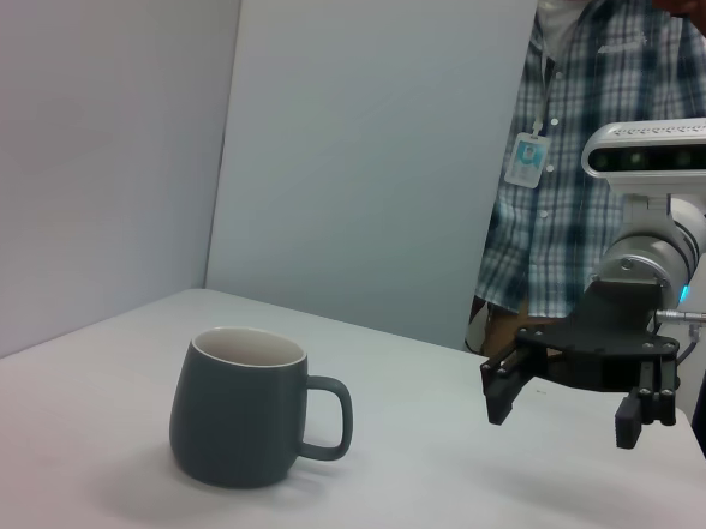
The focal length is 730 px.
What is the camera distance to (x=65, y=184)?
0.64 meters

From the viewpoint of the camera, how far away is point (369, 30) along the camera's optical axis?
0.91m

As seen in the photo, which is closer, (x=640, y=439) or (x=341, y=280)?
(x=640, y=439)

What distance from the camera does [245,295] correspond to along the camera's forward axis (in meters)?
0.97

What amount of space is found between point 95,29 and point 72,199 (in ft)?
0.49

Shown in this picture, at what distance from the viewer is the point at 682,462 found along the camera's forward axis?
0.65m

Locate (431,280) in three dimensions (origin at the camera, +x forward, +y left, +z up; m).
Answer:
(0.988, -0.106, -0.021)

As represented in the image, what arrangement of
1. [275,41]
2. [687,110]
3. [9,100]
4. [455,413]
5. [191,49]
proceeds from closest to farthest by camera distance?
1. [9,100]
2. [455,413]
3. [191,49]
4. [275,41]
5. [687,110]

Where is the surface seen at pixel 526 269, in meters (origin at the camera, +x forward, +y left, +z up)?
(1.418, -0.333, -0.009)

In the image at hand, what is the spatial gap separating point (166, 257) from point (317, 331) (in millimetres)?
194

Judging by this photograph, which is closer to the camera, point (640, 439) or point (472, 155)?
point (640, 439)

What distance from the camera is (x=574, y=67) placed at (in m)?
1.47

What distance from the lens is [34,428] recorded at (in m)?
0.51

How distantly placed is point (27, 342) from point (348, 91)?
1.606 feet

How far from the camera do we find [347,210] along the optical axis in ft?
3.13

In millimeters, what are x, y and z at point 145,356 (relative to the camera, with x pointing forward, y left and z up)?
(679, 193, -86)

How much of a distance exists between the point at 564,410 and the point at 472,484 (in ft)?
0.72

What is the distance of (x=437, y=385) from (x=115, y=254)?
35.1 centimetres

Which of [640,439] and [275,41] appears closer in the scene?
[640,439]

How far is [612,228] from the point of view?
141.2 cm

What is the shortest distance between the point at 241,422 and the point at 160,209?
1.288 feet

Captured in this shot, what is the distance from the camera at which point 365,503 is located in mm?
484

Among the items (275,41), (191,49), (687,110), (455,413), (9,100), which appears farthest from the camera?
(687,110)
